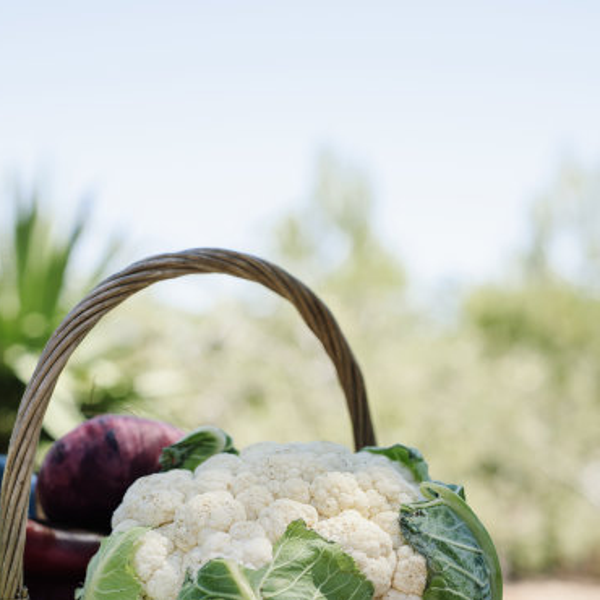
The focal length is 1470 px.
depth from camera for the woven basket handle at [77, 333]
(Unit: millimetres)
Roughly 857 mm from the viewpoint.

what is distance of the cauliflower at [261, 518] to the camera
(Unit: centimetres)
Roughly 87.2 cm from the viewpoint.

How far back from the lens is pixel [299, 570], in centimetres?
81.2 cm, roughly.

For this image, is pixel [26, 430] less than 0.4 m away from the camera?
No.

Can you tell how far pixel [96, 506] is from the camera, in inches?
Looks like 41.8 in.

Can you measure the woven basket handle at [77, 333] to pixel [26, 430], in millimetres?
Estimated: 64 mm.

